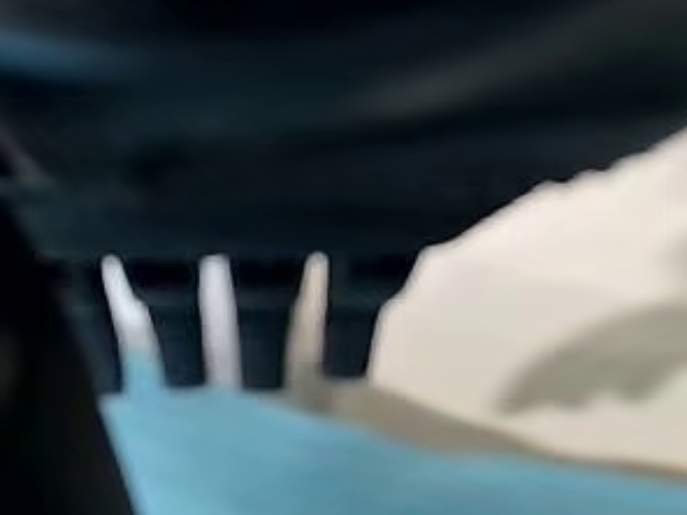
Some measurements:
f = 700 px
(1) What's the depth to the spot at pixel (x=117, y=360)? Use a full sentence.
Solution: From where the picture was taken, the spot at pixel (x=117, y=360) is about 4.9 inches away.
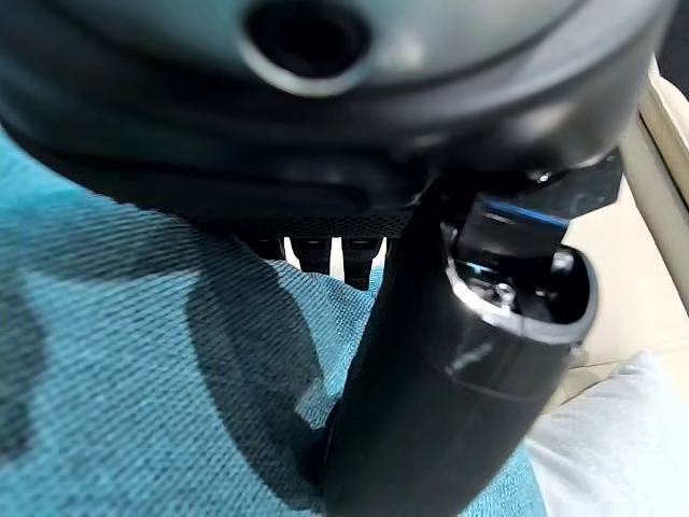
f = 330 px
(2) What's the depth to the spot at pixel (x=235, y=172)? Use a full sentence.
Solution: From where the picture was taken, the spot at pixel (x=235, y=172) is about 2.4 inches away.
